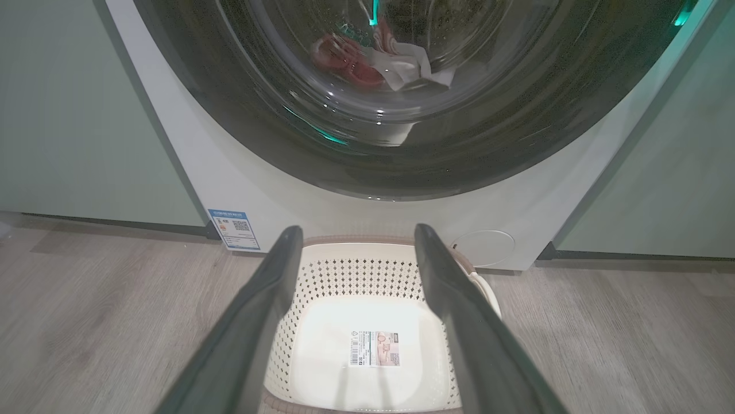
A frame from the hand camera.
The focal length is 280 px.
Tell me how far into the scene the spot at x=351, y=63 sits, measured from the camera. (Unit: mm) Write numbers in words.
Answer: three hundred ninety-seven millimetres
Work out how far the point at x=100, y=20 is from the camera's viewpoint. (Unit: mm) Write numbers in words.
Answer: three hundred five millimetres
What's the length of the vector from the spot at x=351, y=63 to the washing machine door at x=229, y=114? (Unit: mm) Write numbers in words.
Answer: one hundred eighty-three millimetres
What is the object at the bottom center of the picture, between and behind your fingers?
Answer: An empty white plastic basket.
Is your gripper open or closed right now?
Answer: It's open.
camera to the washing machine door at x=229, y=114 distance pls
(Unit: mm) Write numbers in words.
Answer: three hundred twenty-six millimetres
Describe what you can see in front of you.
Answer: You are facing a white front-loading washing machine set between pale green panels, with red and white fabric visible behind its round glass. A white plastic basket with small holes in its sides sits on the wood-look floor in front of it. Your two gripper fingers reach into view from the bottom, over the basket.
